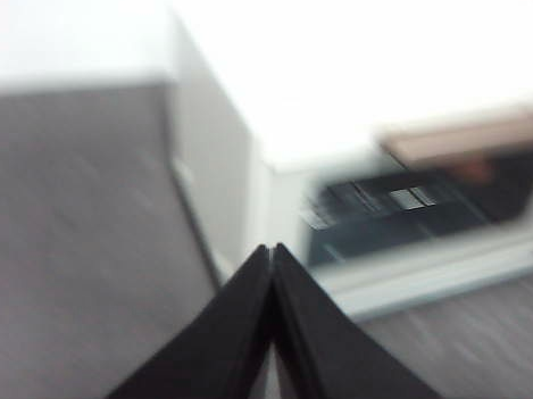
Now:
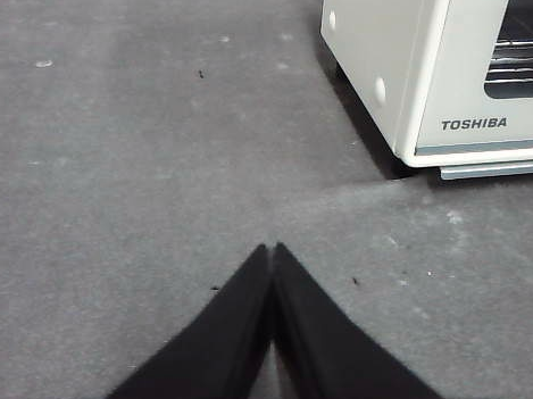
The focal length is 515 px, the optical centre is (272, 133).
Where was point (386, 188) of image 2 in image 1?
hidden
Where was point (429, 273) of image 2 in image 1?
out of view
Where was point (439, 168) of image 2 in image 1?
hidden
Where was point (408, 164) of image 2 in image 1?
hidden
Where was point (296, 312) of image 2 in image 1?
on the gripper
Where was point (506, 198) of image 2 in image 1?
hidden
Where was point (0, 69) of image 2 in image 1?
out of view
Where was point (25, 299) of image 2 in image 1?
out of view
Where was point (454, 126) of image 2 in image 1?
hidden
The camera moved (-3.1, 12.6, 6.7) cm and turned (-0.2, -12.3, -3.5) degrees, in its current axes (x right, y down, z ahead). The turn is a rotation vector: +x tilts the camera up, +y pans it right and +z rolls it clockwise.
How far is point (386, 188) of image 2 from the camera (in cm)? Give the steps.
Match in image 1: hidden, so can't triangulate
Estimated depth: about 33.8 cm
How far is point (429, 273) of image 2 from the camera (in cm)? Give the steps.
Match in image 1: out of view, so can't triangulate
Estimated depth: about 27.8 cm
